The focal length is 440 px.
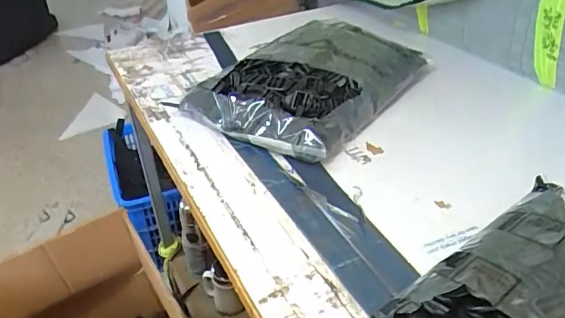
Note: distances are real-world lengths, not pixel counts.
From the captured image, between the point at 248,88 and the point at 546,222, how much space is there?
435 millimetres

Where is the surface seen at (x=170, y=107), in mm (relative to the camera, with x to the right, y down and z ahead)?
(-175, -80, 690)

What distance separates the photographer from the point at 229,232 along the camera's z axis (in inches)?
19.96

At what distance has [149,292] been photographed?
1.026 metres

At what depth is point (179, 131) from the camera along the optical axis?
2.266ft

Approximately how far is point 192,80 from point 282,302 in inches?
20.40

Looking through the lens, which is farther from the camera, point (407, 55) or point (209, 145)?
point (407, 55)

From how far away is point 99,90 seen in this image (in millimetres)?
2119

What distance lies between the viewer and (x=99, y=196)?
1.533 meters

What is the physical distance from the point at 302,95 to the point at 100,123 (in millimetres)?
1722

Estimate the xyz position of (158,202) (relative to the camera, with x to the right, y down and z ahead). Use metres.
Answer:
(-0.314, 0.109, 1.121)

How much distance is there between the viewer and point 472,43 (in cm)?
80.3

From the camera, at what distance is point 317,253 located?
0.479 metres

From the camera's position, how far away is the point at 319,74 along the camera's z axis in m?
0.702

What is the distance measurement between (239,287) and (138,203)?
80.2 cm

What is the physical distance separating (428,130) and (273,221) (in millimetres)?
557

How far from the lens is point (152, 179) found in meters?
1.056

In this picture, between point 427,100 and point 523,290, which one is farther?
point 427,100

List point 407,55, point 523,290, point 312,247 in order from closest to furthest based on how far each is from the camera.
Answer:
point 523,290 → point 312,247 → point 407,55

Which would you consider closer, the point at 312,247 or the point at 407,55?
the point at 312,247

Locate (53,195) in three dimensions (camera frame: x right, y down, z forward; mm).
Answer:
(-815, 128, 1577)

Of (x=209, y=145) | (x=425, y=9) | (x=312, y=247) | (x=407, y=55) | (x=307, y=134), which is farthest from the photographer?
(x=425, y=9)

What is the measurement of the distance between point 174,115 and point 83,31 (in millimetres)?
2189
